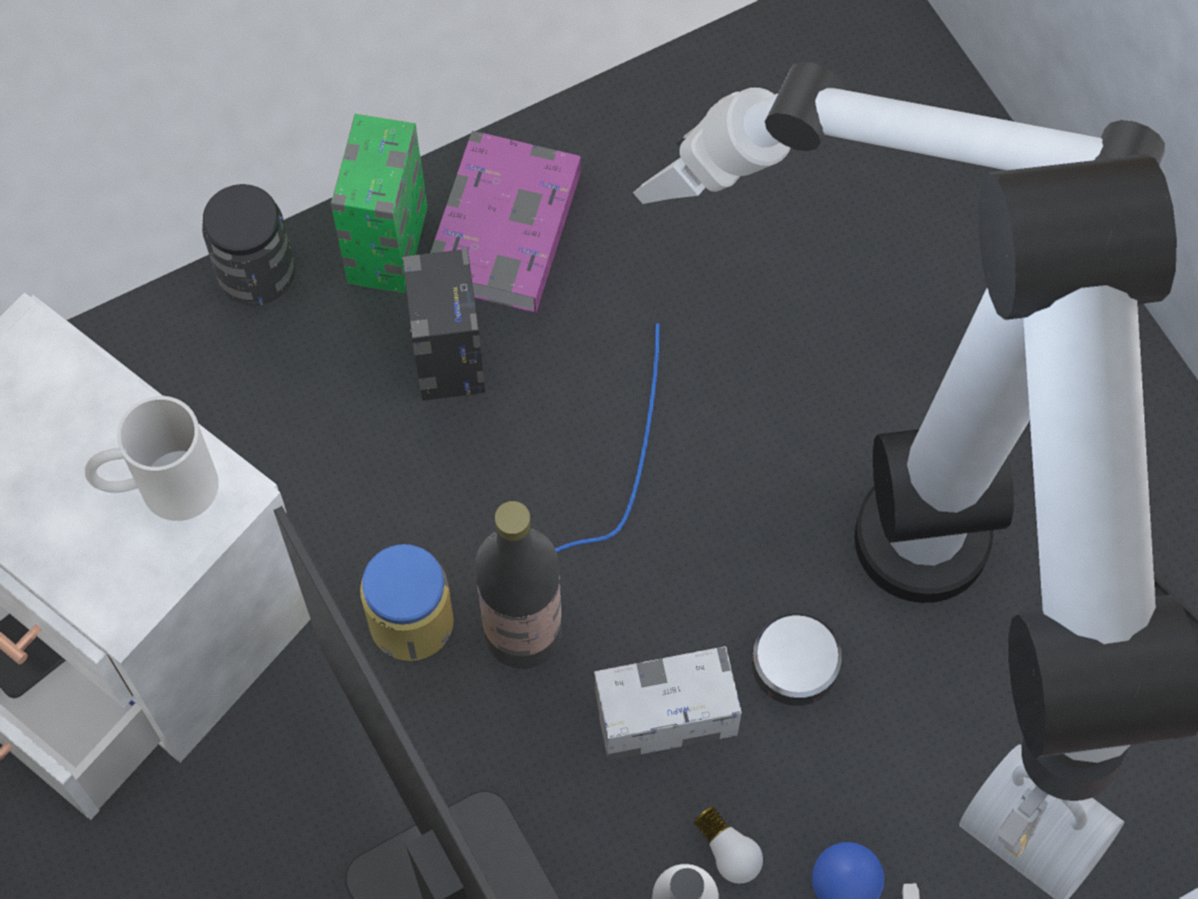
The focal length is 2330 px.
| farther target (the mug located at (x=1054, y=837), the box located at (x=379, y=201)) | box |
| lens-to-point at (x=1060, y=568) distance (meters) | 1.6 |
| depth reading for the point at (x=593, y=705) (meters) | 2.3 |
| the point at (x=809, y=140) camera range (meters) | 2.1 |
| camera depth of the point at (x=780, y=533) (meters) | 2.3 |
